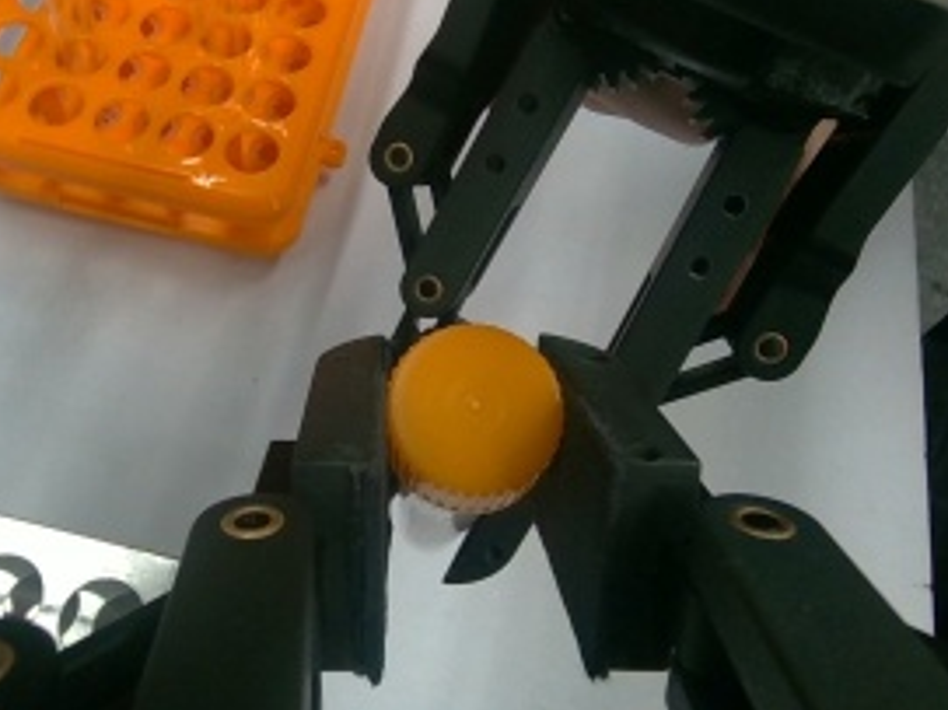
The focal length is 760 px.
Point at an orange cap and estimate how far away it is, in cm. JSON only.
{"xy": [474, 407], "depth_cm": 8.0}
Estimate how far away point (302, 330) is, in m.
0.28
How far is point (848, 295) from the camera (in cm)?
31.9
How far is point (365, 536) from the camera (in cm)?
7.6
